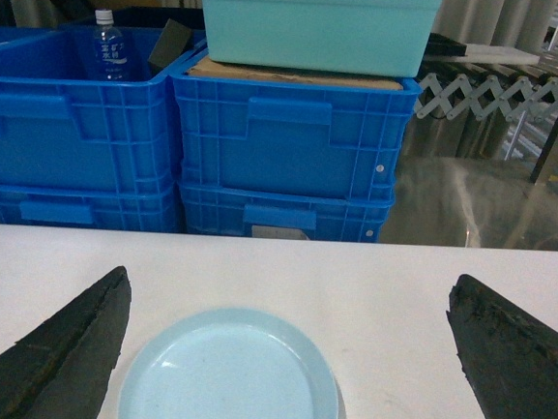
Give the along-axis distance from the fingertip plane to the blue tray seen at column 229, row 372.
Roughly 152 mm.
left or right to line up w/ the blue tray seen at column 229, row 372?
Left.
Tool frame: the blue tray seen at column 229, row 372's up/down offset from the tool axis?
Down: 250 mm.
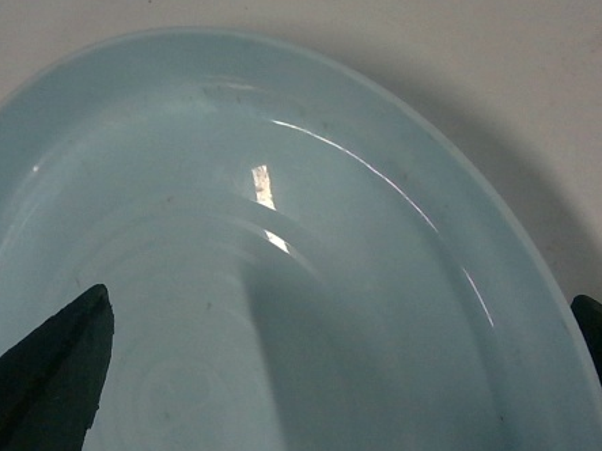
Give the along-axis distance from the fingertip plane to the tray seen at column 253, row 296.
Roughly 20 mm.
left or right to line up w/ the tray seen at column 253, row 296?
Left.
